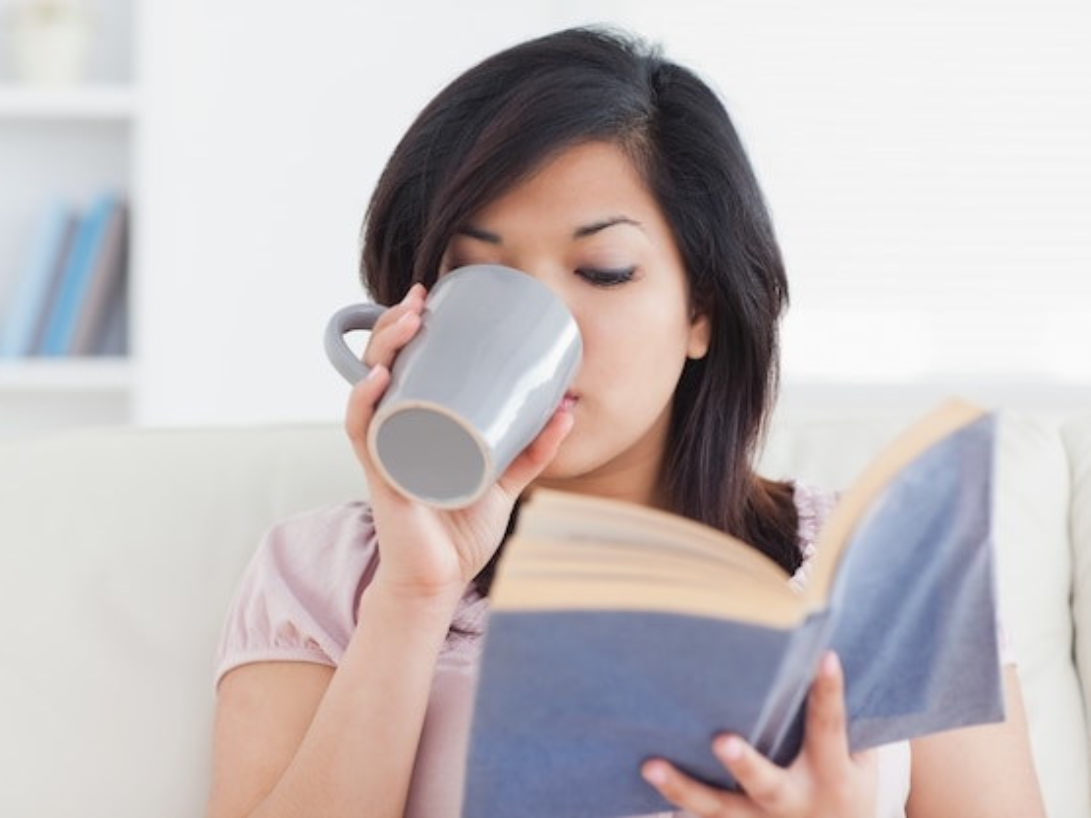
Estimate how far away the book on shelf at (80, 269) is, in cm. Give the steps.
Edges: (117, 199), (62, 355)
True size ≈ 31.3 cm
Apparent size = √((117 − 62)² + (355 − 199)²) = 165 px
Focal length ≈ 1790 px
Distance from the camera = focal length × true size / apparent size = 1790 × 31.3 / 165 = 339.6 cm
